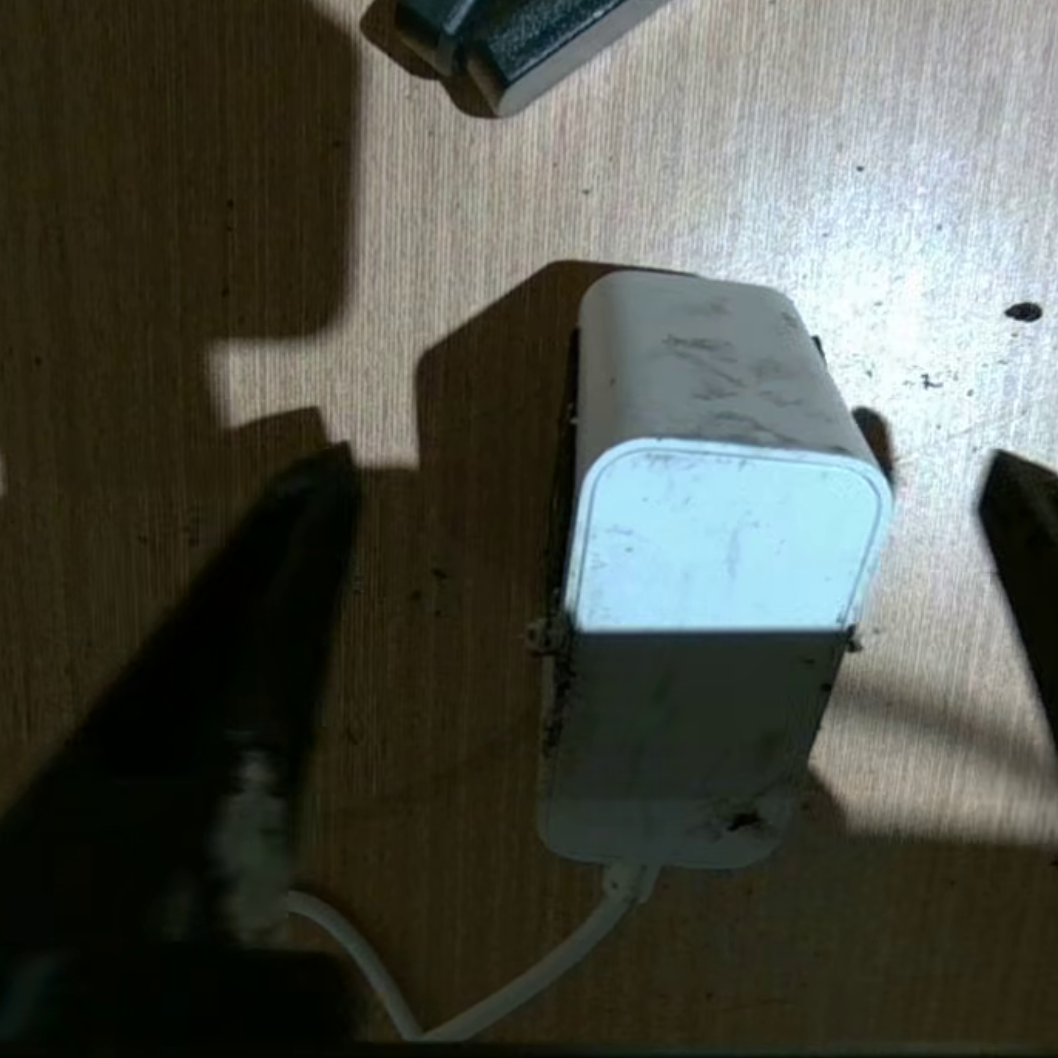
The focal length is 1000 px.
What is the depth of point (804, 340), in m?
0.111
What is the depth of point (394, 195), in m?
0.135
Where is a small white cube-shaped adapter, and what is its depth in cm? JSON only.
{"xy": [731, 512], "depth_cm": 9.0}
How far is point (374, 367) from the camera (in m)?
0.142
